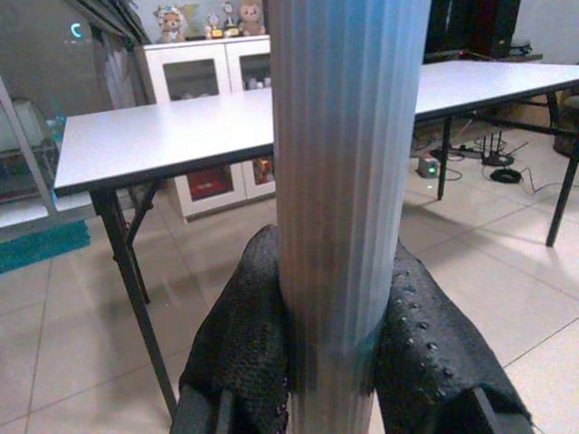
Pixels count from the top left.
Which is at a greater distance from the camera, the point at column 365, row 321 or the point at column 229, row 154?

The point at column 229, row 154

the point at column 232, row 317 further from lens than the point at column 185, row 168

Nope

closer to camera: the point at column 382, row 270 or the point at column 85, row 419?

The point at column 382, row 270

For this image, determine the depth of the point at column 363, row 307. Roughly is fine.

6 centimeters

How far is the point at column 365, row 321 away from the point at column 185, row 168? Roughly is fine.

65 centimeters

